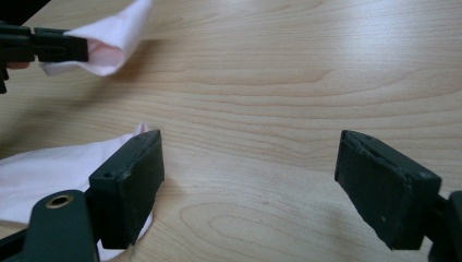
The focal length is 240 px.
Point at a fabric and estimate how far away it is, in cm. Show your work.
Location: (112, 35)
Edge pixels: (91, 24), (114, 72)
Size in the image = sqrt((114 - 91)^2 + (72 - 24)^2) = 53 px
Physical size: about 5.0 cm
Distance from the camera = focal length * physical size / size in the image = 240 * 5.0 / 53 = 22.6 cm
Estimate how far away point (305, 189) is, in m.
0.137
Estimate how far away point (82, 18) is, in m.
0.408
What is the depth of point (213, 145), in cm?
17.4
